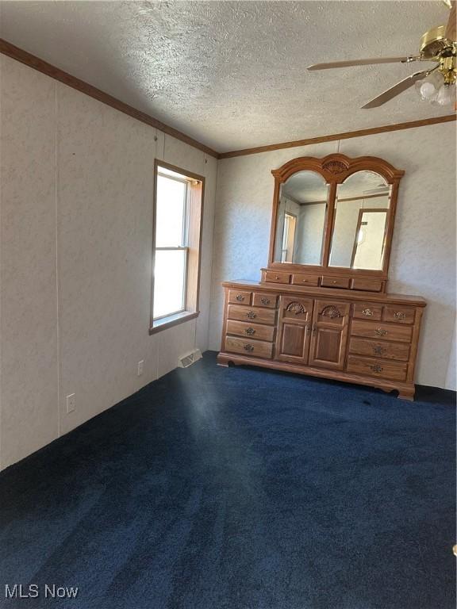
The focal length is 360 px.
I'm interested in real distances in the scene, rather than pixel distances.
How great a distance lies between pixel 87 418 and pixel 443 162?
3.78m

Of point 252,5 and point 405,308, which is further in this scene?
point 405,308

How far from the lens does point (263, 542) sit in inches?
66.2

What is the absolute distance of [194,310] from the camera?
13.5 ft

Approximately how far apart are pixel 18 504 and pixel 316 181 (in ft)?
11.7

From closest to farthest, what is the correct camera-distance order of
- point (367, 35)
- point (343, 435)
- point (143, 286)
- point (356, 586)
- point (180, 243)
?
point (356, 586)
point (367, 35)
point (343, 435)
point (143, 286)
point (180, 243)

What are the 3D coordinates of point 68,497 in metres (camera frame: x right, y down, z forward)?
(-0.84, 1.01, 1.88)

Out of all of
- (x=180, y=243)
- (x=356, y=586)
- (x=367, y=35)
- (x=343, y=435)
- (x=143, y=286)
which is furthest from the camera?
(x=180, y=243)

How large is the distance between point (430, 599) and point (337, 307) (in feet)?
7.63

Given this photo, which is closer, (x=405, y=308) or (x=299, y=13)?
(x=299, y=13)

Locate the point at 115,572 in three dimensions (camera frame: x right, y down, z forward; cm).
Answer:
(-47, 111, 149)

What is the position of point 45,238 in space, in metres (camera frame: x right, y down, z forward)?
(-1.09, -0.40, 2.15)

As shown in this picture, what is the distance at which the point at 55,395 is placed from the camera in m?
2.34

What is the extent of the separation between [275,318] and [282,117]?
1.85 m

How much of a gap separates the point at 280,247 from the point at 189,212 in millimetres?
1070

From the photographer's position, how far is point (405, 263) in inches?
141

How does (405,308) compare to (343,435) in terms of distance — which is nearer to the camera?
(343,435)

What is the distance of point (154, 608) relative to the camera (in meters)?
1.36

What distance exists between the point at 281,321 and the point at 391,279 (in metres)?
1.20

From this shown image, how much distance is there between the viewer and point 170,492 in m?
1.96

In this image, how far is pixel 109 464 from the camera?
2162mm

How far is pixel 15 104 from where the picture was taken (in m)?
1.88

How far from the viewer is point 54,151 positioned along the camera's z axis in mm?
2139
